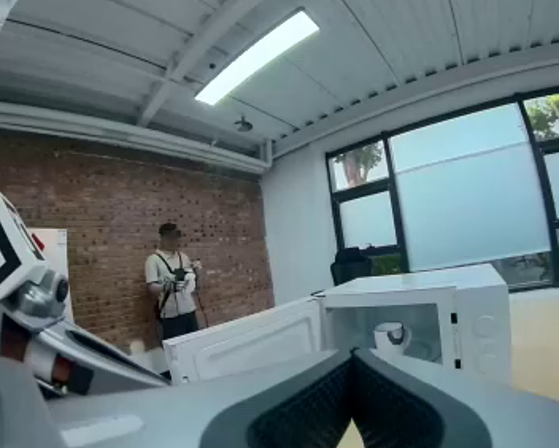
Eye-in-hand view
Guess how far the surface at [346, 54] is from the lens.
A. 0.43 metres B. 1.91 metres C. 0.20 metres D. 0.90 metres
B
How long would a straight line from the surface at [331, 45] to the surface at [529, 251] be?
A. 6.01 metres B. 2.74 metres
B
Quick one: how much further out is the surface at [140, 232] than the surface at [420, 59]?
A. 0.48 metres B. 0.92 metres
B
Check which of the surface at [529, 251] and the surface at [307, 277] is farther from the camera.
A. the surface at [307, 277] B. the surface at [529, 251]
A
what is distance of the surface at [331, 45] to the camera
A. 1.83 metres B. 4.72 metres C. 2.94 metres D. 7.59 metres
A
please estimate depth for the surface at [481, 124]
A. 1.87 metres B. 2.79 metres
A
